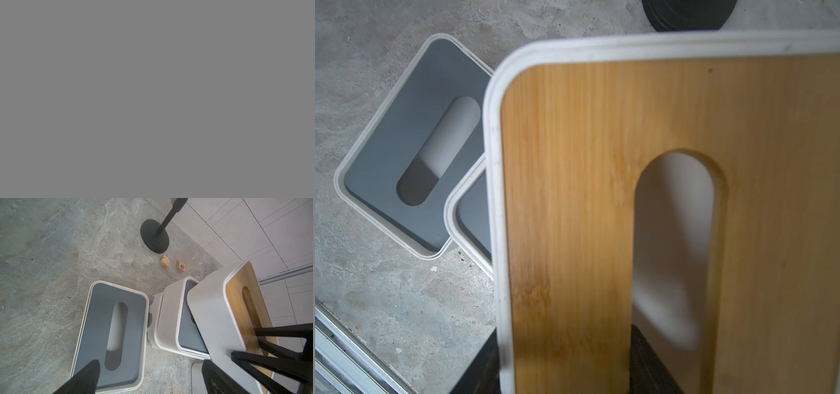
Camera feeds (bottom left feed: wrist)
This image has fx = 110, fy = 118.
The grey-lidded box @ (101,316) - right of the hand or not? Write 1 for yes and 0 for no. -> 0
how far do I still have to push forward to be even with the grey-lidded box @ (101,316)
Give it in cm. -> Still 10.4 centimetres.
